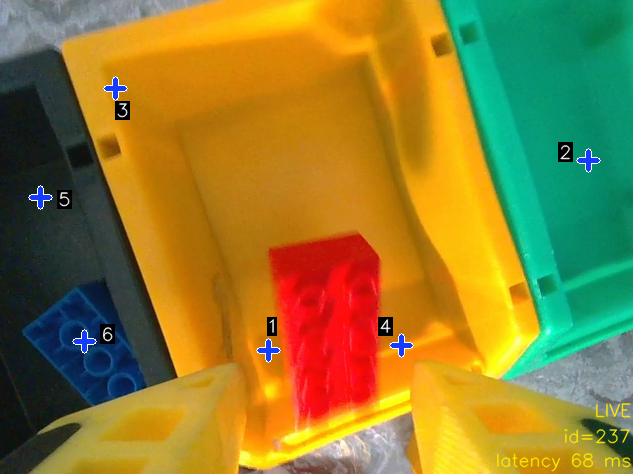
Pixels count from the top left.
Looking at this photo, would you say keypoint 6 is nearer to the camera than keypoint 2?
yes

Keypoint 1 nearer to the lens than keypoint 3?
no

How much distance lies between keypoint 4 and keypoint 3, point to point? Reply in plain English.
roughly 0.173 meters

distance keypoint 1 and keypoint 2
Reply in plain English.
I get 0.203 meters.

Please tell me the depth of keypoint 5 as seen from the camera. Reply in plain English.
The camera is 0.191 meters from keypoint 5.

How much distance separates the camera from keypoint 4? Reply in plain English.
Somewhere near 0.207 meters.

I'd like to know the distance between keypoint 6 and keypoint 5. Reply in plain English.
About 0.081 meters.

